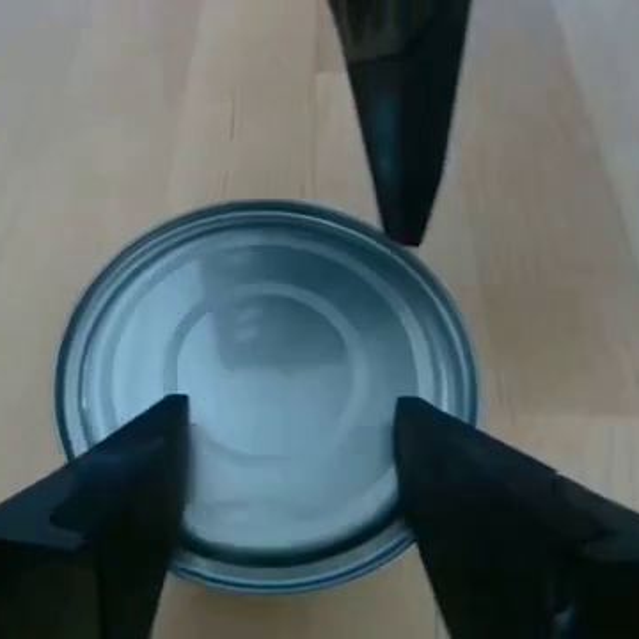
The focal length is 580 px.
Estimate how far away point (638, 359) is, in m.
0.145
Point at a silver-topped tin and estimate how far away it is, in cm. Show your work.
Pixel: (263, 311)
Edge pixels: (135, 242), (410, 536)
Span in the image = √((410 - 135)² + (536 - 242)²) = 403 px
True span ≈ 7.7 cm
Depth = focal length · true span / span in the image = 580 · 7.7 / 403 = 11.1 cm
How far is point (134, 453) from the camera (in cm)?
7.8
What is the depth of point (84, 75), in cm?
20.4
